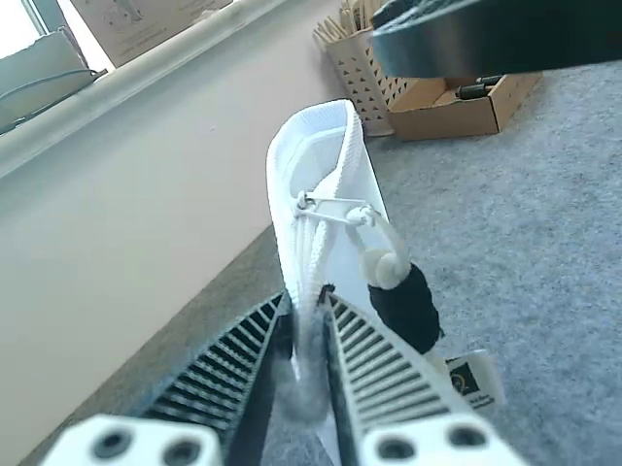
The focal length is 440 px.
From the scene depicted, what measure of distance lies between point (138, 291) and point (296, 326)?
0.461m

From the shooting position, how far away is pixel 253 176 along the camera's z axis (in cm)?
63.6

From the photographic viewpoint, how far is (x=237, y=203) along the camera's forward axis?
0.621 m

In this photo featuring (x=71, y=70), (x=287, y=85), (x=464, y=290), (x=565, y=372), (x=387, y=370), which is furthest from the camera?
(x=287, y=85)

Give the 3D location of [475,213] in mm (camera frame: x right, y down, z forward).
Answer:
(170, -26, 451)

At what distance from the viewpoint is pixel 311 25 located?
69.3 cm

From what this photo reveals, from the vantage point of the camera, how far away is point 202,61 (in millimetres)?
578

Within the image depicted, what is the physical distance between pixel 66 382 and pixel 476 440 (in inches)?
20.79

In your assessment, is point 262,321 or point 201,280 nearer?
point 262,321

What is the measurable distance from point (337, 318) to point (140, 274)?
474mm

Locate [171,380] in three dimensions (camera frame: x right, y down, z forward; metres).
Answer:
(-0.029, 0.030, 0.092)

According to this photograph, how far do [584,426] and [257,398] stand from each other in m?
0.240

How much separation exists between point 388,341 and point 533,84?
25.07 inches

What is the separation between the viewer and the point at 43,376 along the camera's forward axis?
475mm

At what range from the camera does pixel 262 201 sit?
64.8 cm

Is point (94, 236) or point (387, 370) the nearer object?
point (387, 370)

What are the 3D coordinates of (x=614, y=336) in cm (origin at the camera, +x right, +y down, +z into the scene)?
(19.6, 6.3, 28.3)

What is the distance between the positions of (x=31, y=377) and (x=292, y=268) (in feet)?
1.518

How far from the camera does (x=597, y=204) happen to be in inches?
15.13

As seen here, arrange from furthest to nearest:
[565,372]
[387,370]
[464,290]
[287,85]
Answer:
[287,85]
[464,290]
[565,372]
[387,370]

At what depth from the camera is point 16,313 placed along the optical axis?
0.454 m

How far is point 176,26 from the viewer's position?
0.668 meters

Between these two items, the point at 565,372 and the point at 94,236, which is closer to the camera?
the point at 565,372
